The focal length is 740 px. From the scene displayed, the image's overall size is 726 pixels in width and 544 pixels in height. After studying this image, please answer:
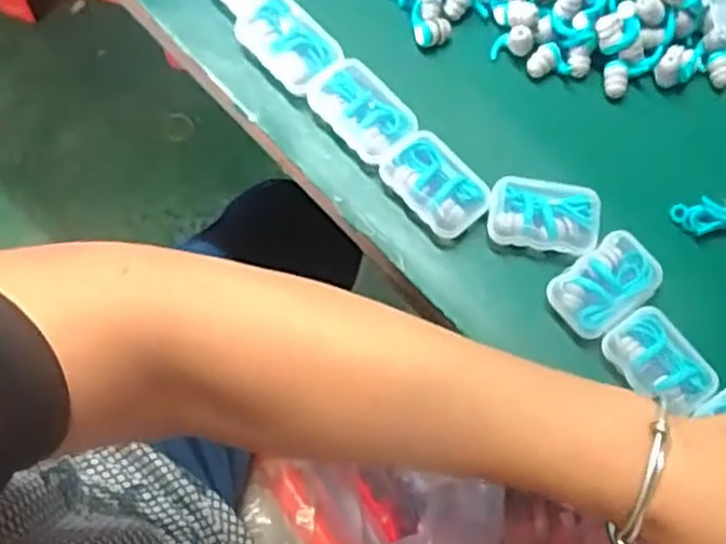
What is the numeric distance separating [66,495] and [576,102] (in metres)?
0.341

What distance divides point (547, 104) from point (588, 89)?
0.94 inches

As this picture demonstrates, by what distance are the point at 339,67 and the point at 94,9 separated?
1.084 metres

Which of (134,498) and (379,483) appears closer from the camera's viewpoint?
(134,498)

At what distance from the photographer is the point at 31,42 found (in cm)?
134.6

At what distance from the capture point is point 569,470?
261mm

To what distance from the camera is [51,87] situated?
4.235 ft

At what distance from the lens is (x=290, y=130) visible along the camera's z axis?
41.7 cm

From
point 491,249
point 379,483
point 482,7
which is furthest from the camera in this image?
point 379,483

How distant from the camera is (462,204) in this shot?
0.385 metres

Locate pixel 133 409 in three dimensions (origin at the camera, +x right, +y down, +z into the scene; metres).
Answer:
(-0.079, 0.049, 0.262)

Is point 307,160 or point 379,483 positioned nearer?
point 307,160

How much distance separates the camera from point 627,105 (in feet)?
1.382

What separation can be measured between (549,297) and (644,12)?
0.168m

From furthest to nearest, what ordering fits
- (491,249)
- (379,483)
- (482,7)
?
1. (379,483)
2. (482,7)
3. (491,249)

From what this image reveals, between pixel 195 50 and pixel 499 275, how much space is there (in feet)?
0.685

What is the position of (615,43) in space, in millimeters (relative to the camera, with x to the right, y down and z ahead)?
(138, -121, 410)

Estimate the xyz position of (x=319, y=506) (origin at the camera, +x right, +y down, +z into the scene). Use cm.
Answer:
(-3.5, 19.4, 59.3)

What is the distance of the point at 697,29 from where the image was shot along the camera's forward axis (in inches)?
16.78

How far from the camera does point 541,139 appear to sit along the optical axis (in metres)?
0.439

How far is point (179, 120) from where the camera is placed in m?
1.292

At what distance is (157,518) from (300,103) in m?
0.241
